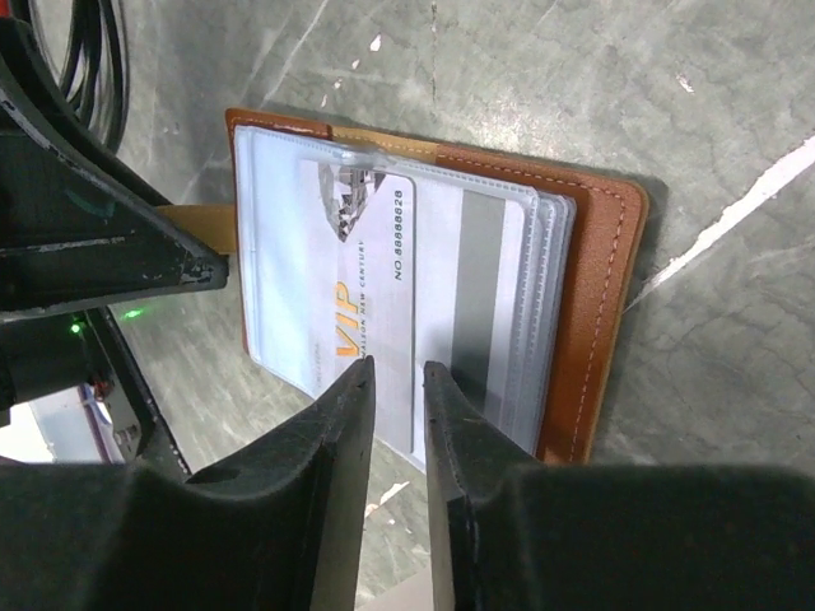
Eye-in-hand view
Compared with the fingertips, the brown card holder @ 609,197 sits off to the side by 4.6 cm to the right.
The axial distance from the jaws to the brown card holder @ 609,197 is 1.1 cm.
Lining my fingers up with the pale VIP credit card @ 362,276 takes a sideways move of 1.2 cm to the left.
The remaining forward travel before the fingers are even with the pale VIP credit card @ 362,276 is 3.5 cm.
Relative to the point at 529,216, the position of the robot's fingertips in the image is lower.
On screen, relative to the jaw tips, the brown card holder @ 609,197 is higher.
